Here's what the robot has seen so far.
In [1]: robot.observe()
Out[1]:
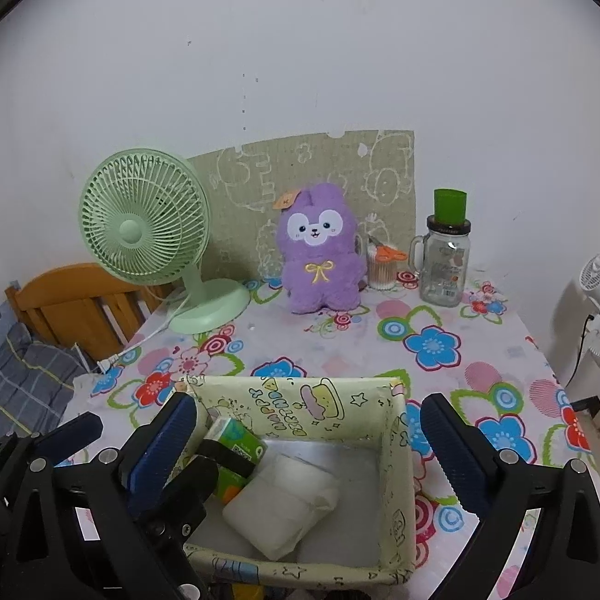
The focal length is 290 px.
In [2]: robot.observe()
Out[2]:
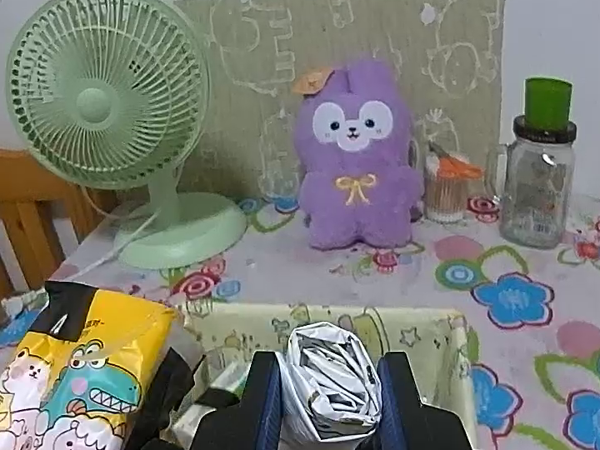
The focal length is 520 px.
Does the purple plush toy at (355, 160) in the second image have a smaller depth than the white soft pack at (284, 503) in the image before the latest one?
nope
